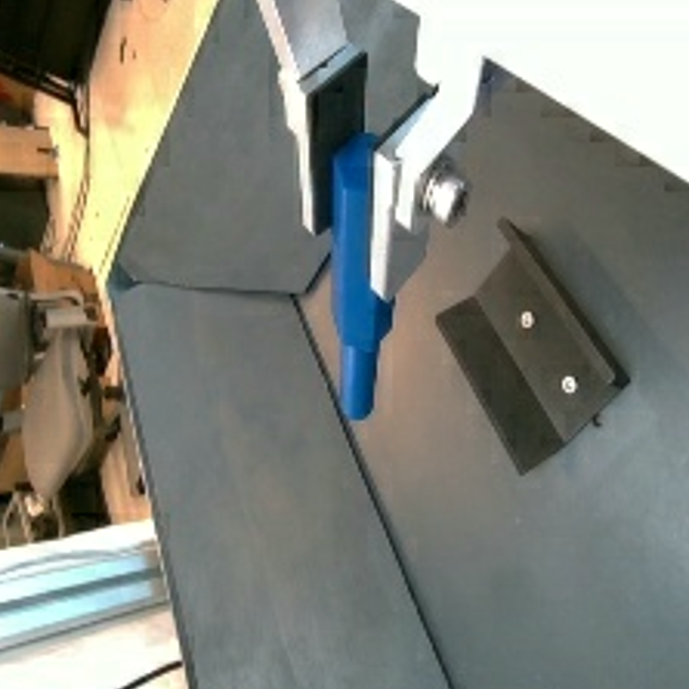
Between the spot at pixel column 273, row 406 and the spot at pixel column 69, row 350, the one that comes first in depth is the spot at pixel column 273, row 406.
From the viewpoint of this photo, the spot at pixel column 563, row 440 is 14.6 in away.
From the viewpoint of this photo, the spot at pixel column 591, row 94 is 2.6 in away.
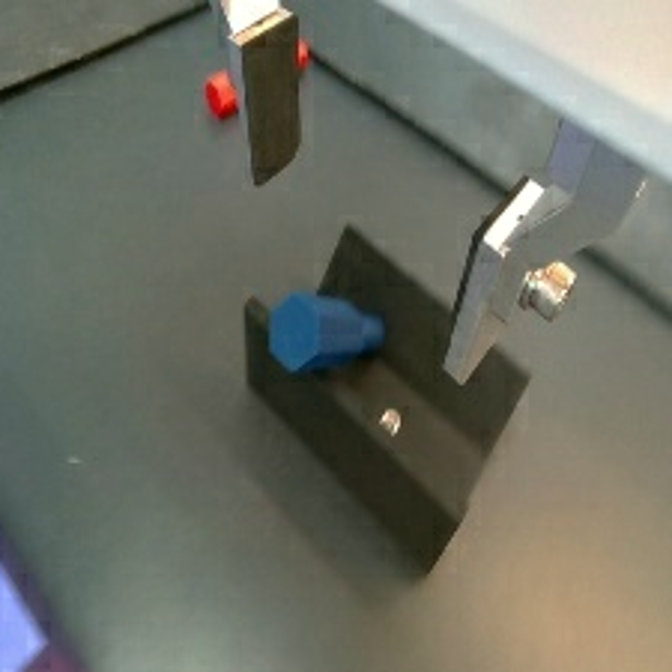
Between the spot at pixel column 216, row 186 and the spot at pixel column 321, row 22, the one that comes first in depth is the spot at pixel column 216, row 186.
From the viewpoint of this photo, the spot at pixel column 425, row 88 is 15.4 in away.
From the viewpoint of this photo, the spot at pixel column 279, row 589 is 8.2 in away.
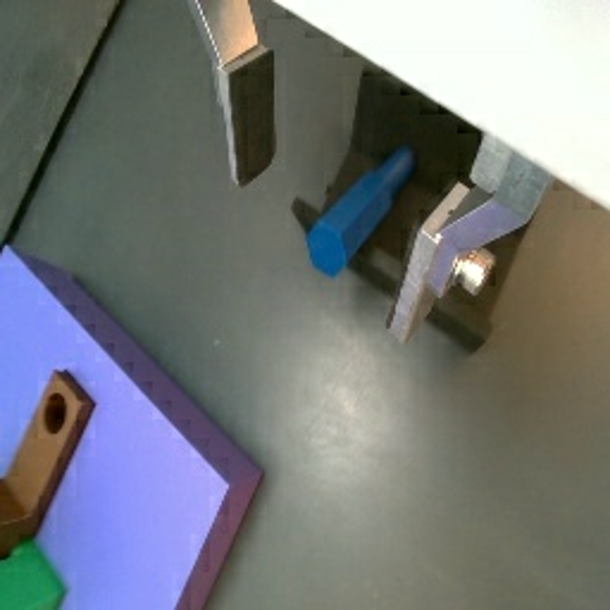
Between the spot at pixel column 422, row 191 and the spot at pixel column 425, row 227, the one that comes first in depth is the spot at pixel column 425, row 227.
From the viewpoint of this photo, the spot at pixel column 422, row 198 is 9.6 in away.
From the viewpoint of this photo, the spot at pixel column 370, row 25 is 3.0 in away.
